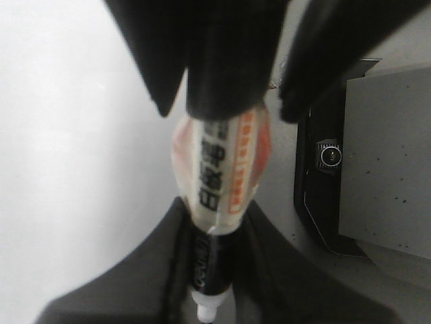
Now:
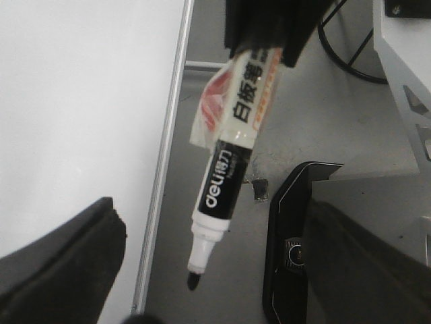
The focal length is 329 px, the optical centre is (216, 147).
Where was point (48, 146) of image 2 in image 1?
[66, 54]
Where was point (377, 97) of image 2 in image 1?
out of view
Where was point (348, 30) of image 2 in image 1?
out of view
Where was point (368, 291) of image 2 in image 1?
on the gripper
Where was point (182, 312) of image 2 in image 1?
hidden
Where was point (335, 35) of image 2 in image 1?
out of view
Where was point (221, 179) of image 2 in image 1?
moved
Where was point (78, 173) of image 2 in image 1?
[103, 84]
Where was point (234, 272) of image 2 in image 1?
[265, 176]
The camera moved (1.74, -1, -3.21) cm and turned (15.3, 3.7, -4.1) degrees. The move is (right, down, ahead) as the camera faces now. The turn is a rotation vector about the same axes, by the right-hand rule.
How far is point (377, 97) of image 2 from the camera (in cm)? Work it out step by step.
Same point in image 1: out of view, so can't triangulate
Depth by eye ≈ 117.2 cm
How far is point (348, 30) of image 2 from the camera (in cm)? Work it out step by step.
Same point in image 1: out of view, so can't triangulate
Depth by eye ≈ 125.3 cm
